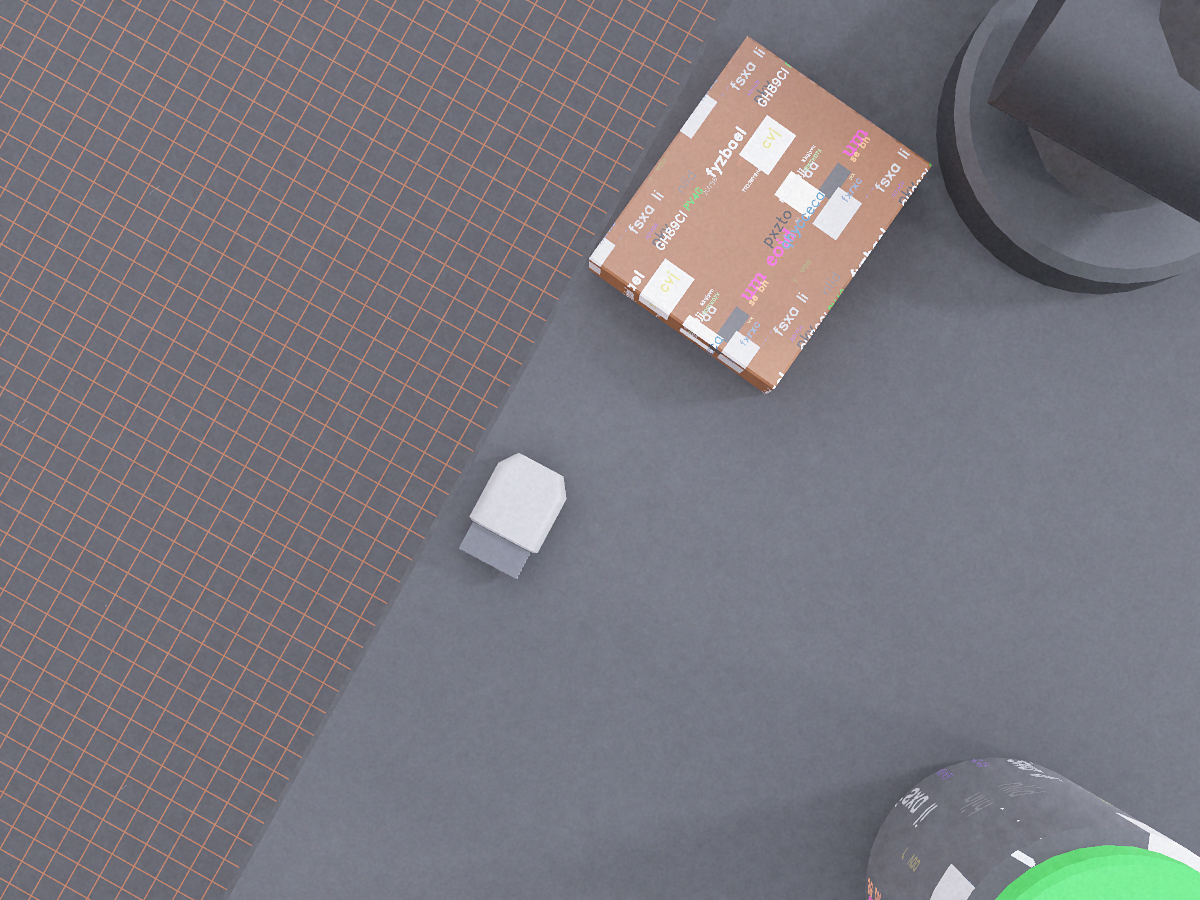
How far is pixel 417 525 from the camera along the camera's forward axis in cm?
131.5

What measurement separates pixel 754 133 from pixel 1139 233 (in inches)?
4.89

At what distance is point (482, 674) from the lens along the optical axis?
21.43 inches

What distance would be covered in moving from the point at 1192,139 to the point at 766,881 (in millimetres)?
270

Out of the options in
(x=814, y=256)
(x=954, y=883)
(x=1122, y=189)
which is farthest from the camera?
(x=814, y=256)

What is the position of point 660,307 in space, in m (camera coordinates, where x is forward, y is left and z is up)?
(0.523, -0.019, 0.045)

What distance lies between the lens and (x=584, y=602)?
0.545m

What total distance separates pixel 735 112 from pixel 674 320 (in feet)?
0.226

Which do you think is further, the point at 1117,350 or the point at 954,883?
the point at 1117,350

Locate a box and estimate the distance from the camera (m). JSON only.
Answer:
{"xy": [758, 215], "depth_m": 0.523}

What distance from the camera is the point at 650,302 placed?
52.4 cm

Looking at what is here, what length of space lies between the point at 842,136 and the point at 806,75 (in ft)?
0.124

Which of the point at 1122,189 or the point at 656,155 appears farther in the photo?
the point at 656,155

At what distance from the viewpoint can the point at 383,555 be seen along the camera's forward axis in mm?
1314

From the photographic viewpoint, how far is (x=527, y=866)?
0.542 meters

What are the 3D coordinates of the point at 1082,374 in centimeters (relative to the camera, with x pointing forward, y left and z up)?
(54.8, -16.1, 2.5)

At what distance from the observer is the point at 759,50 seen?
0.525 meters

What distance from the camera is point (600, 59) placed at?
1.328 metres
